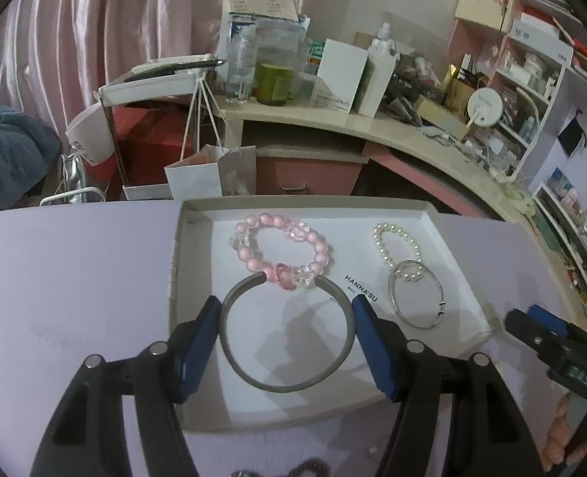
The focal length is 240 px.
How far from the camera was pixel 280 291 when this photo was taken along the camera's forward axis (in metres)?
0.195

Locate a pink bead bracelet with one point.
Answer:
[285, 251]

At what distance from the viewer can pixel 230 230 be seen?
223 millimetres

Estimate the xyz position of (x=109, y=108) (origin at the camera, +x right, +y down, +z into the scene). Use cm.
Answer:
(-36.0, -25.8, 32.6)

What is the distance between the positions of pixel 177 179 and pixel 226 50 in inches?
12.65

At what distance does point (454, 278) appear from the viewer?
0.243 metres

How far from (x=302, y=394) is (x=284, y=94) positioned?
0.554m

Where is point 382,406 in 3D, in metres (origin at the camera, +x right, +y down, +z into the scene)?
(0.069, 0.127, 0.144)

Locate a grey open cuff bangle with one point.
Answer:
[285, 385]

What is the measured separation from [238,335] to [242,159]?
1.357 feet

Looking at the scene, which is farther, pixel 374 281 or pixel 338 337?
pixel 374 281

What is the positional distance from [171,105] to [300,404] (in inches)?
27.84

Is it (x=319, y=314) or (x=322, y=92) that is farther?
(x=322, y=92)

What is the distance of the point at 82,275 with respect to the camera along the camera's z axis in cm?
15.9

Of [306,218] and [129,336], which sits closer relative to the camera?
[129,336]

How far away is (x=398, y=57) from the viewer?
61.1 centimetres

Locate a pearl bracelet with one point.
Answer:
(396, 243)

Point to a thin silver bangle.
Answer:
(417, 298)

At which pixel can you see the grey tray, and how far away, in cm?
(175, 259), 16.6 cm

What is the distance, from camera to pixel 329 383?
152mm

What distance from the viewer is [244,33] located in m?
0.358

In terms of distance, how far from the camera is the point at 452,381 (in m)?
0.058
